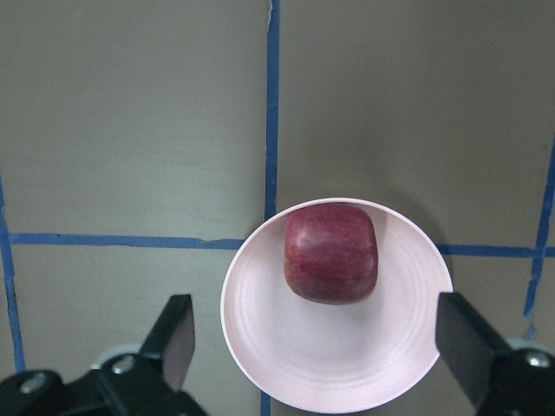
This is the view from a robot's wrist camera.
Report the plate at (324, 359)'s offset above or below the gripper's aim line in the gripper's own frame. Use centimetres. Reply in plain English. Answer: 14.6 centimetres down relative to the gripper axis.
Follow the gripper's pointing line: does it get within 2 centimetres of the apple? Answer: no
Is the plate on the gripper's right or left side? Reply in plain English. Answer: My answer: right.
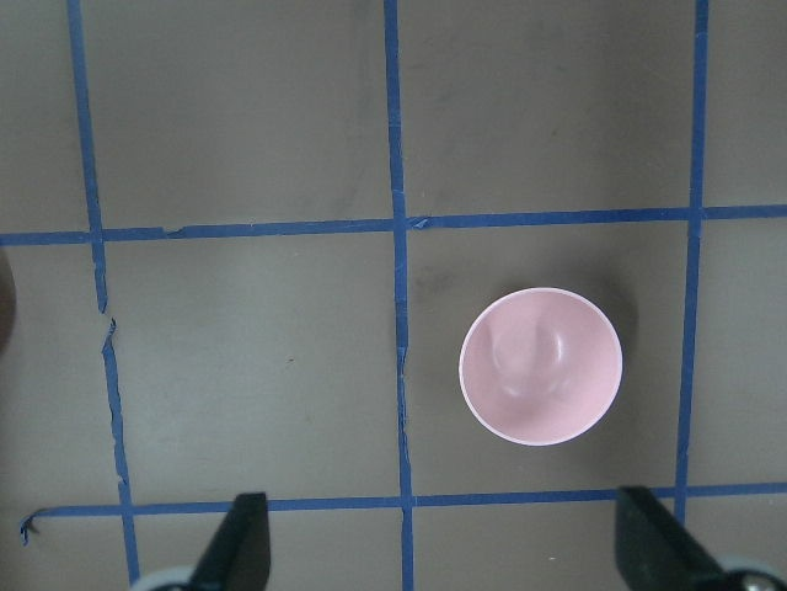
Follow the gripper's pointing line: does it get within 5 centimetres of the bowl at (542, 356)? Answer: no
